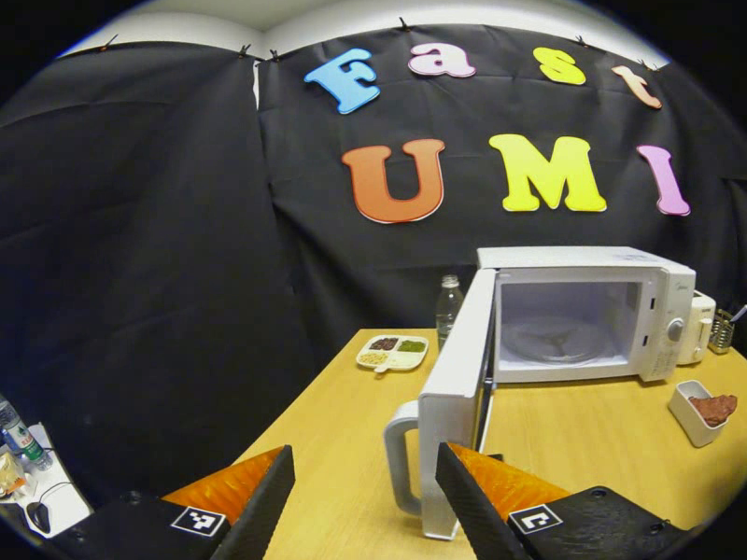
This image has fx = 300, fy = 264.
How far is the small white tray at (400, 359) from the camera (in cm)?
69.3
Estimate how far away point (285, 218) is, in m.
0.854
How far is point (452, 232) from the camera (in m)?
0.801
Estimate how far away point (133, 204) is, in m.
0.496
